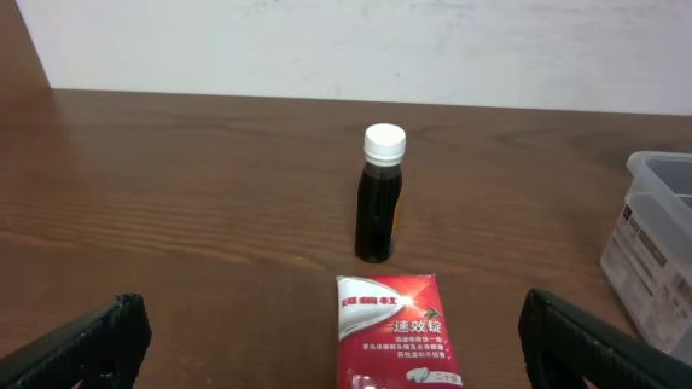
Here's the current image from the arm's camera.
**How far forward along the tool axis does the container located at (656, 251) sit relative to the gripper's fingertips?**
142 mm.

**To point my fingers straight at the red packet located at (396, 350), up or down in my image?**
Down.

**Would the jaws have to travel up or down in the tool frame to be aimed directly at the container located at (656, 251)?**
Down.

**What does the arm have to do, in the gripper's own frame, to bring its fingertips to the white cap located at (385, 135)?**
Right by 44 mm, down by 28 mm, forward by 193 mm.

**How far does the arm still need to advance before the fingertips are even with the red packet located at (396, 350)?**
85 mm.

